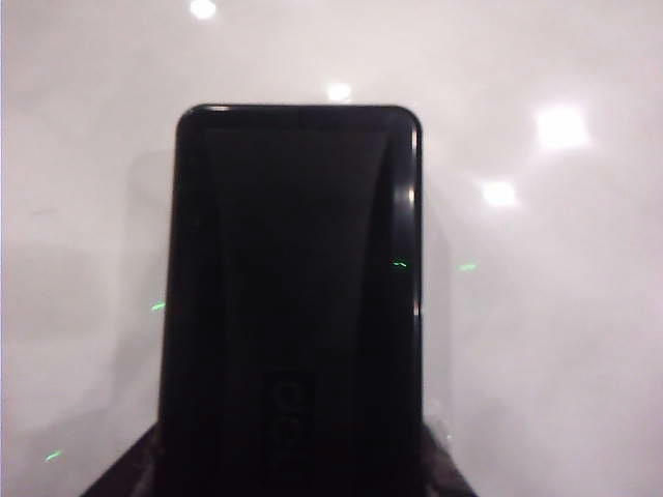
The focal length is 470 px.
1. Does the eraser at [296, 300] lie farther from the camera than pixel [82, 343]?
no
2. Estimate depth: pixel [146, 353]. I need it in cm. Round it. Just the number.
12
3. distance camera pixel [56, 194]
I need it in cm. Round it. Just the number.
13
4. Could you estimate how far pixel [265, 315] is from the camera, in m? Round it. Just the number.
0.10
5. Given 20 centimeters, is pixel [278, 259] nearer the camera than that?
yes
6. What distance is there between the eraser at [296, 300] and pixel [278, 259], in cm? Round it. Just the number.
1
